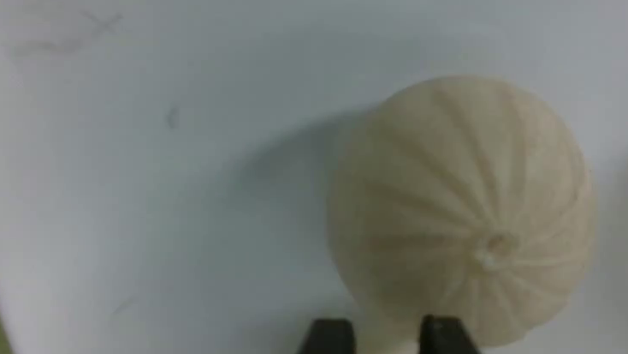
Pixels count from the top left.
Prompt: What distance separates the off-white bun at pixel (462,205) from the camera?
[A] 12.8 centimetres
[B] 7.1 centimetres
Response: A

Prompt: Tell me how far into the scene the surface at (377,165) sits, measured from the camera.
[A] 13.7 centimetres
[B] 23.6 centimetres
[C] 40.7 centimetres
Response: A

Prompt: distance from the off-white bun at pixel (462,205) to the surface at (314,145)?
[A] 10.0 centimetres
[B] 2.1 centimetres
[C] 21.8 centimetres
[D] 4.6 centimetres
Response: D

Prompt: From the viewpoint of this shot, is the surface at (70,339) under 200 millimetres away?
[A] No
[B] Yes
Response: B

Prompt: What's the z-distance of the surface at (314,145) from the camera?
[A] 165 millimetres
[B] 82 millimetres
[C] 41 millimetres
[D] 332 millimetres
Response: A

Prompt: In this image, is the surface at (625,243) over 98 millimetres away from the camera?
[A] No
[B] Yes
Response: B

